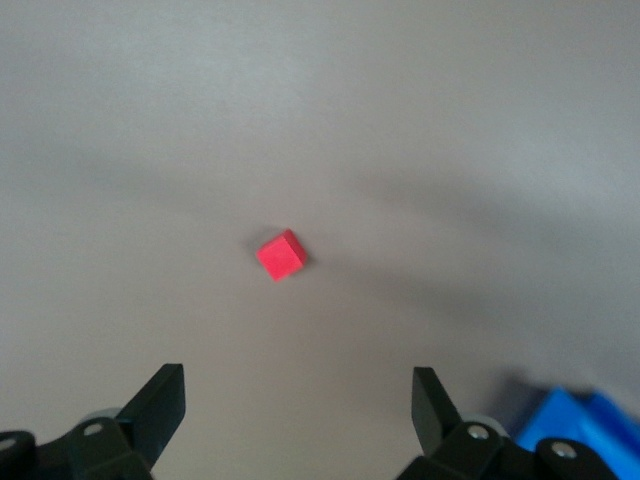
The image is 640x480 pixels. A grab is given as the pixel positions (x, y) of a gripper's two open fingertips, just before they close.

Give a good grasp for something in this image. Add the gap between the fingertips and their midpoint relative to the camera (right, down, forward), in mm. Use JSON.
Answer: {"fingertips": [[251, 253], [317, 251]], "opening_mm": 70, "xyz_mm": [-40, 9, 400]}

